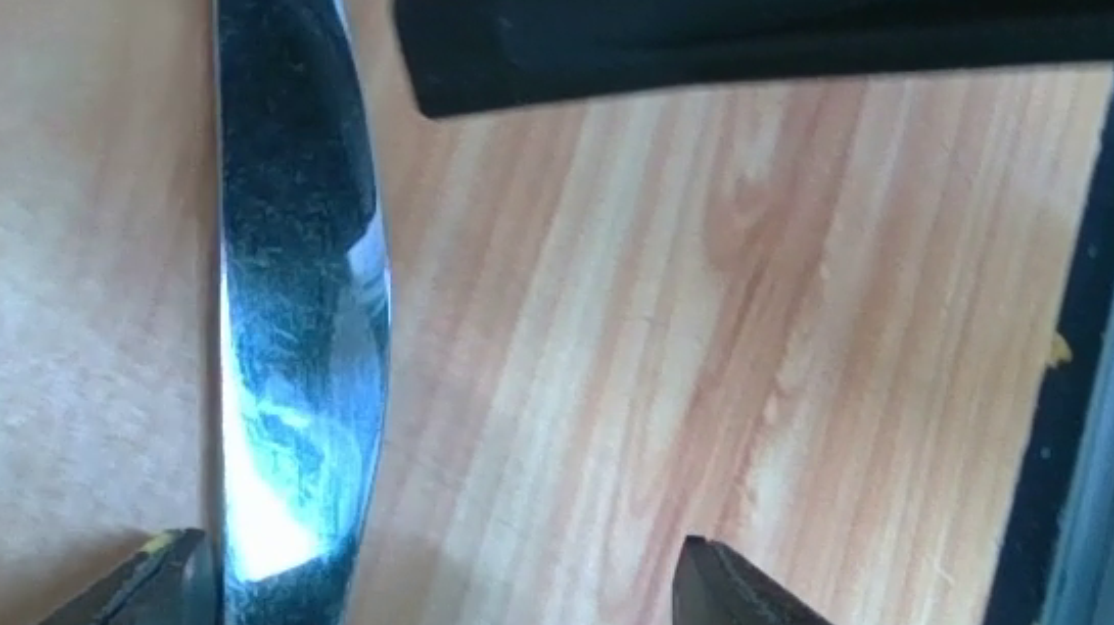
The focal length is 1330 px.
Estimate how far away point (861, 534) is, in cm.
21.1
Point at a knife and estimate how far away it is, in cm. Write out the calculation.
Position in the image: (295, 368)
Edges: (222, 474), (375, 472)
Size in pixels = sqrt((375 - 222)**2 + (474 - 472)**2) = 153 px
Real size ~ 1.9 cm
Distance = focal length * real size / size in pixels = 1330 * 1.9 / 153 = 16.5 cm
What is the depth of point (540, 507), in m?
0.180
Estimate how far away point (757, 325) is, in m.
0.202
